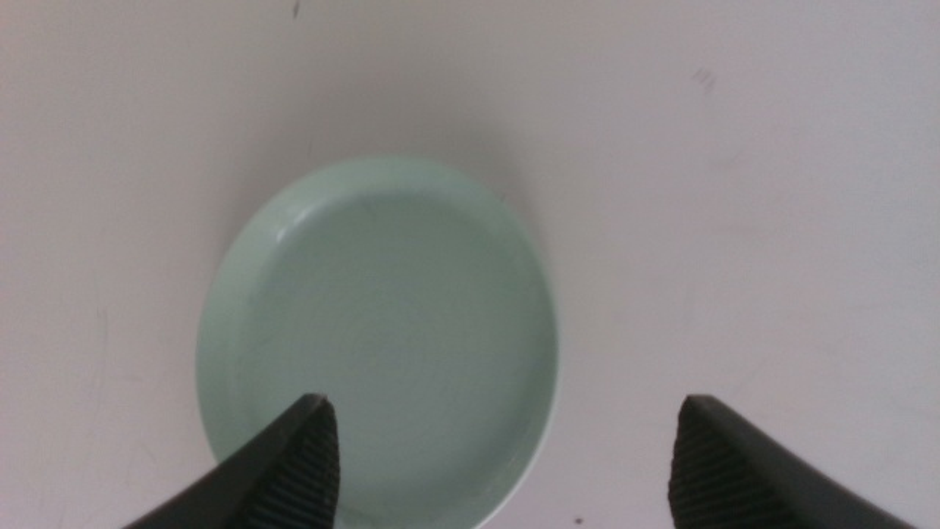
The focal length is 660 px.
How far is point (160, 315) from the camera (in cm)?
37.0
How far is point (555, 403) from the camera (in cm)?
29.8
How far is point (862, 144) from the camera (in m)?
0.283
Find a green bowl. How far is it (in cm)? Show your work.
Location: (379, 338)
Edge pixels: (197, 342), (557, 342)
Size in the image = 557 - 197 = 360 px
True size: about 18.0 cm
Distance = focal length * true size / size in the image = 660 * 18.0 / 360 = 33.0 cm
